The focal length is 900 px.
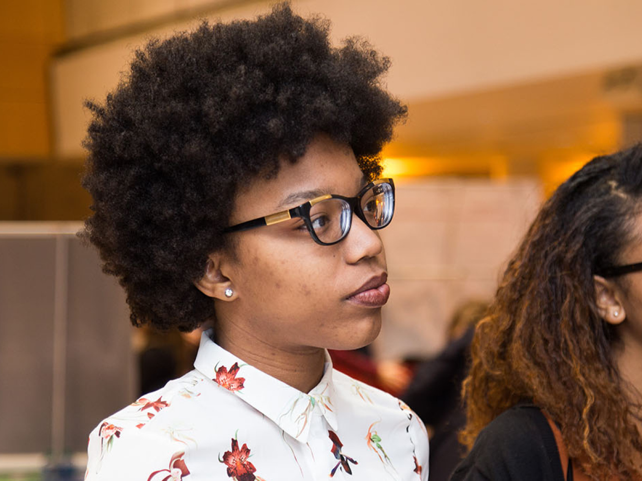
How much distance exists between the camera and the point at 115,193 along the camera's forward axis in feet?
4.25

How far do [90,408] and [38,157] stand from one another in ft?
27.2

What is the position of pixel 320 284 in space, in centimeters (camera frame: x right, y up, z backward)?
(0, -6, -123)

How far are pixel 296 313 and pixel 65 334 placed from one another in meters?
2.77

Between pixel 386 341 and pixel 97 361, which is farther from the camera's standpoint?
pixel 386 341

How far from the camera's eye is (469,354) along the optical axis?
208 cm

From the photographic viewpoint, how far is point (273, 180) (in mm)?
1257

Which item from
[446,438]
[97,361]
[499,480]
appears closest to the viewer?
[499,480]

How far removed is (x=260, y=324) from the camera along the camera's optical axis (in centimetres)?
128

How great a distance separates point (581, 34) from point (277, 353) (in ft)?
15.9

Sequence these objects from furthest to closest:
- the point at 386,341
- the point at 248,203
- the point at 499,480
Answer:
the point at 386,341 → the point at 499,480 → the point at 248,203

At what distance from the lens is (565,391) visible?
164cm

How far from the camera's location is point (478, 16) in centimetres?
622

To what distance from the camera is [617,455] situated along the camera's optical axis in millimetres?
1593

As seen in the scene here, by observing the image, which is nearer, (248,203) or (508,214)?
(248,203)

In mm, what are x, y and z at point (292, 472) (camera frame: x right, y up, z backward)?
(-39, -319, -1235)

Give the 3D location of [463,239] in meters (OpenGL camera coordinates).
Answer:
(0.93, 0.00, -5.83)

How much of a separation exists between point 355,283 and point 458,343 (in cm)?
198

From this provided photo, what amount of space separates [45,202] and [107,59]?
2785mm

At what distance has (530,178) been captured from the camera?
394 inches

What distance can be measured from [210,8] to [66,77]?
3.24 m

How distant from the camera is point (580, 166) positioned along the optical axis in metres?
1.88

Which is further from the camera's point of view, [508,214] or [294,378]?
[508,214]
